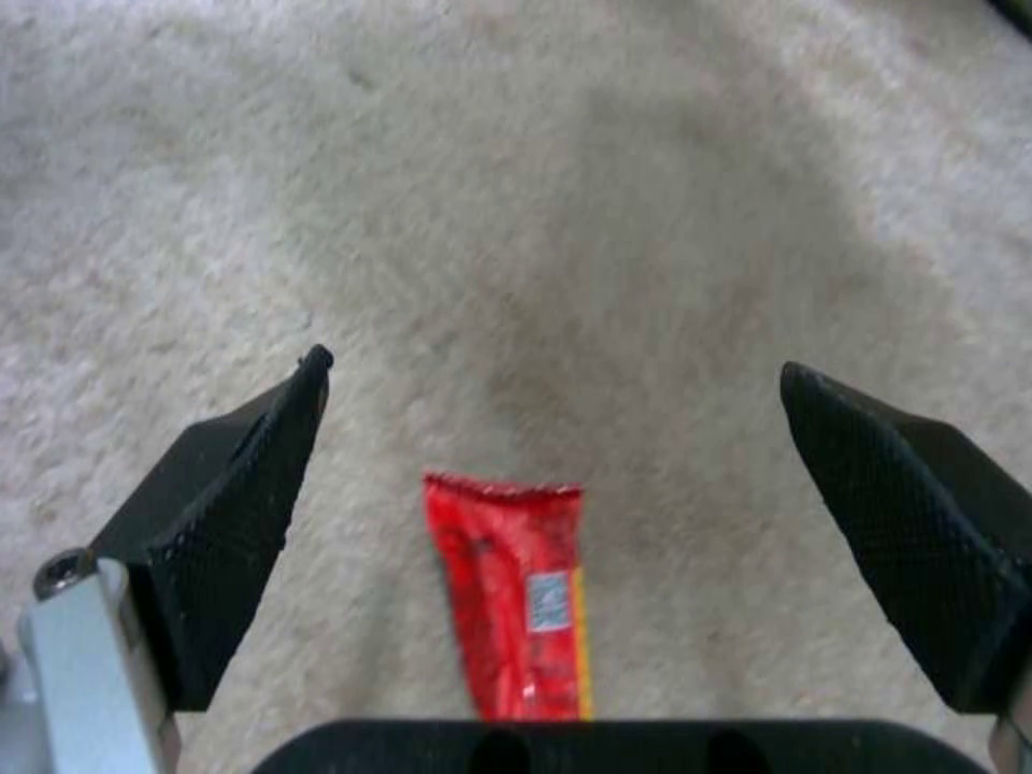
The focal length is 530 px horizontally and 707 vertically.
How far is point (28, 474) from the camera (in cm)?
15.6
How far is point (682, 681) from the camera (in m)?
0.17
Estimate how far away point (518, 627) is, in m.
0.16
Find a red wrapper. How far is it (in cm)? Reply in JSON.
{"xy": [503, 535], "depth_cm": 16.8}
